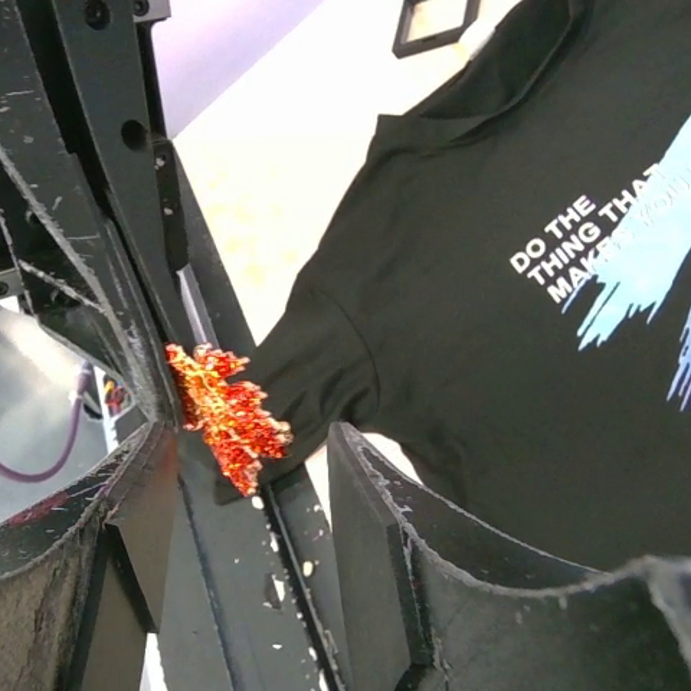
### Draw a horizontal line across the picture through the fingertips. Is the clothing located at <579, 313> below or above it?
above

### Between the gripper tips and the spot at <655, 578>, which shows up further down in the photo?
the spot at <655, 578>

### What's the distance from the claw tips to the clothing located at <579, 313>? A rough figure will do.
30 cm

